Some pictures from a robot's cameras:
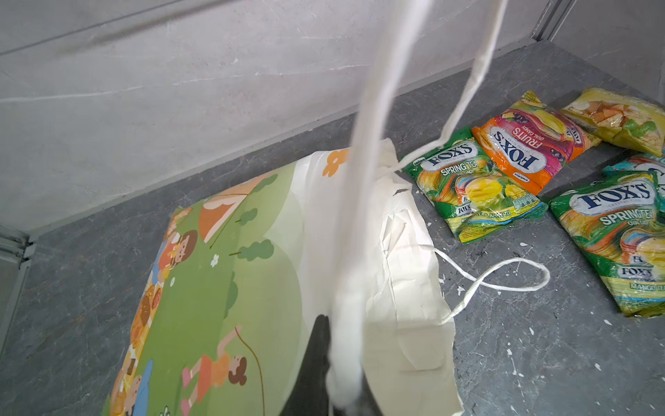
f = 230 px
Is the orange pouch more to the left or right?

right

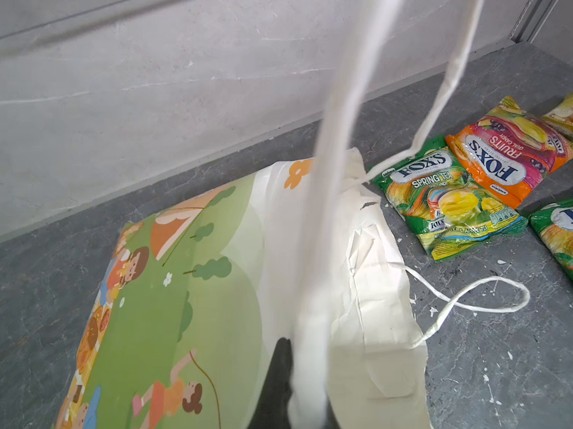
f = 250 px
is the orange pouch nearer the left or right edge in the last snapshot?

right

